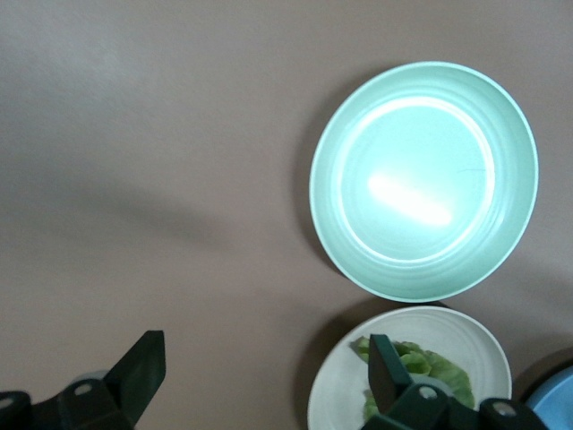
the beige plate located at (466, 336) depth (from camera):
32.9 centimeters
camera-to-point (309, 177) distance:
30.0 centimeters
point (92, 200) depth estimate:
28.2 centimeters
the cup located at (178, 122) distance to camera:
no cup in view
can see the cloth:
no
